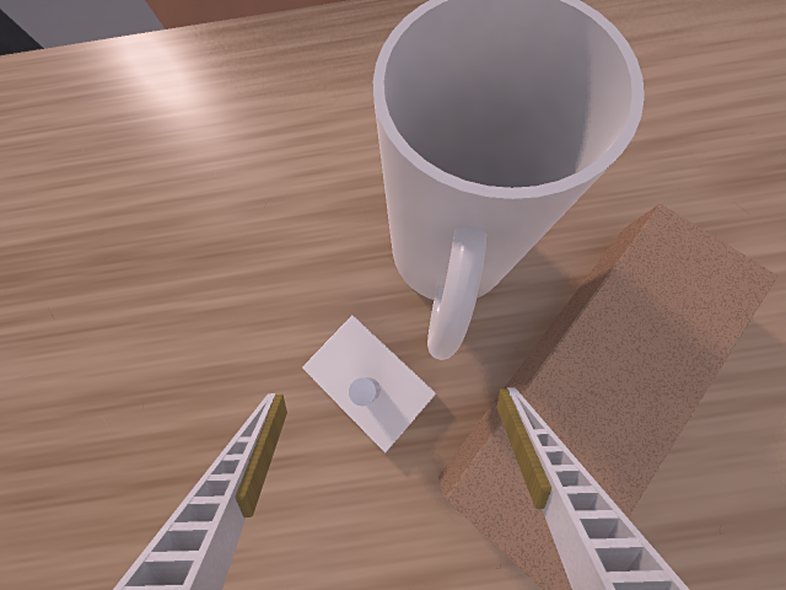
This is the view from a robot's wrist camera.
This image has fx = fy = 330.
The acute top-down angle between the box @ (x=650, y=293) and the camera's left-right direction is 50°.
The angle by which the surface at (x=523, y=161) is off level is 90°.
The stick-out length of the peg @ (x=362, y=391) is 2.6 centimeters.
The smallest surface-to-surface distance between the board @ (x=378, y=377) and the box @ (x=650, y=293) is 2.7 centimeters.
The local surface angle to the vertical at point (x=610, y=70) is 0°.
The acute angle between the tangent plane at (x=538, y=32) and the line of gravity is 0°.
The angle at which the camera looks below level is 76°.
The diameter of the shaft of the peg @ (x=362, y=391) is 1.2 centimeters.
